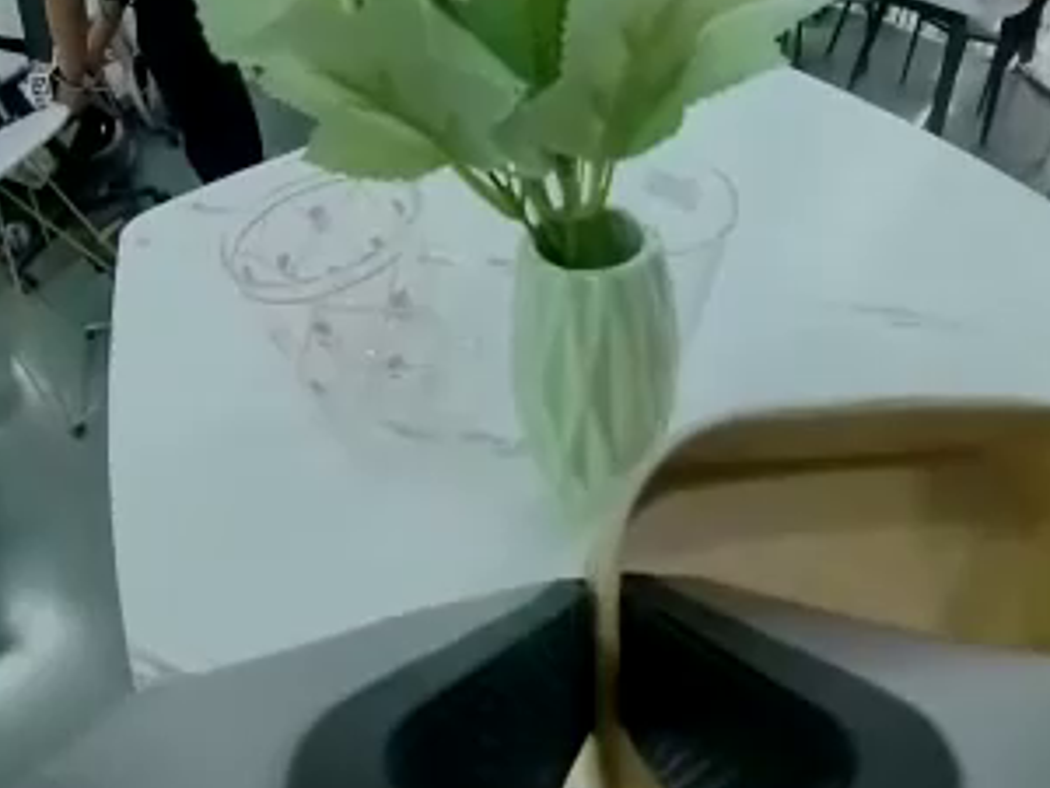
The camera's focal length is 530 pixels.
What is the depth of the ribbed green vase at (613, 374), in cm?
15.1
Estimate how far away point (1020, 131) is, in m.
2.32
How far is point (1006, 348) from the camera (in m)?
0.27
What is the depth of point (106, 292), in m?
1.45
